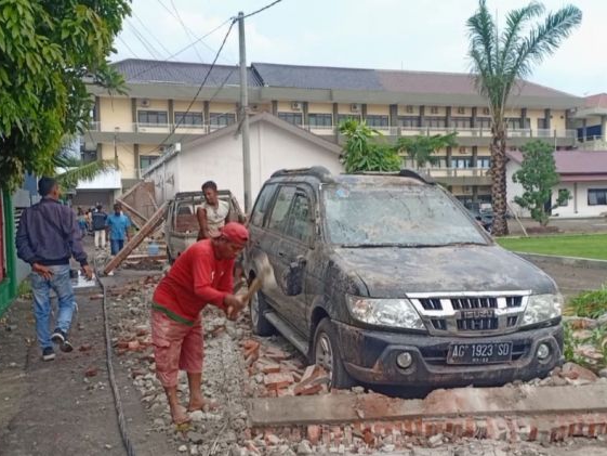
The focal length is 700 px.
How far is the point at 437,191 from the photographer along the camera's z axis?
676 cm

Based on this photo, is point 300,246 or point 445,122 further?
point 445,122

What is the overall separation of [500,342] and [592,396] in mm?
840

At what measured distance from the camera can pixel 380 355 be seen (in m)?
4.77

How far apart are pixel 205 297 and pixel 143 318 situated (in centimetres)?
538

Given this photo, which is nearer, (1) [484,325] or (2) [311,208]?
(1) [484,325]

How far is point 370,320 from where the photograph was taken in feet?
15.9

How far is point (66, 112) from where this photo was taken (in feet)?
32.5

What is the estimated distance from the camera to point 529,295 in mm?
5030

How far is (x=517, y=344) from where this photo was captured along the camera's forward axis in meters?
4.90

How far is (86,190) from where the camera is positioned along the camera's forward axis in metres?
44.6

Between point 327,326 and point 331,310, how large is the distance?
16 cm

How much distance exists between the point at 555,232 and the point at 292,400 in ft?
87.0

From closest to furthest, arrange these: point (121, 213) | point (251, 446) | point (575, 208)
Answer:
point (251, 446) < point (121, 213) < point (575, 208)

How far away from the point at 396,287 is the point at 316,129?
157 feet

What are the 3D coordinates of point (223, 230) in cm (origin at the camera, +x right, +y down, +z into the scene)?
(-52, 1, 460)

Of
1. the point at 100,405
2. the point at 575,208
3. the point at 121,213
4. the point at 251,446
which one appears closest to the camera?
the point at 251,446

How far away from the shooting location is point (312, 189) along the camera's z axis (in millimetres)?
6591

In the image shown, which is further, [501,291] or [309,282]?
[309,282]

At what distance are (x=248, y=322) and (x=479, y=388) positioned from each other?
4.50 meters

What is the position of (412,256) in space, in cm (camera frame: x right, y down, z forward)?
(87, 22, 555)

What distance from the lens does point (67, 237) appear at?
7.09m

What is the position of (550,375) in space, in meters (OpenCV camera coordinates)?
(1.89, 1.13, 5.35)
